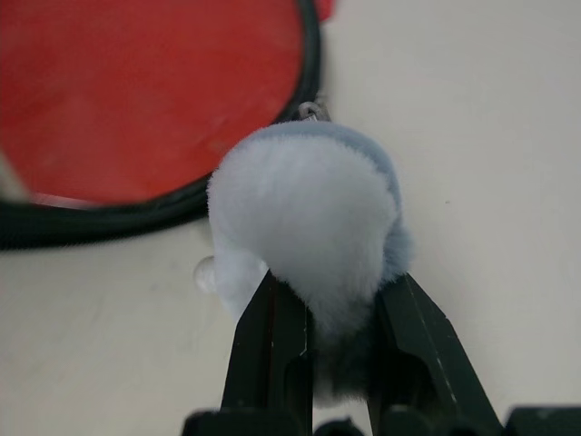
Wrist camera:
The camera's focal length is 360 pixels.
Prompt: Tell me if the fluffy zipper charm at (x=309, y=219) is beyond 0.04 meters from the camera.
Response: Yes.

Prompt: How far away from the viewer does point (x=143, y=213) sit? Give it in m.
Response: Around 0.14 meters.

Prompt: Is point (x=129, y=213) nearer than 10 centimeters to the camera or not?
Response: No.

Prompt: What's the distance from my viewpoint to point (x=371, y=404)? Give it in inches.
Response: Its depth is about 3 inches.

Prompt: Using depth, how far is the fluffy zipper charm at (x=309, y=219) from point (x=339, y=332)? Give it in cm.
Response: Just about 2 centimeters.

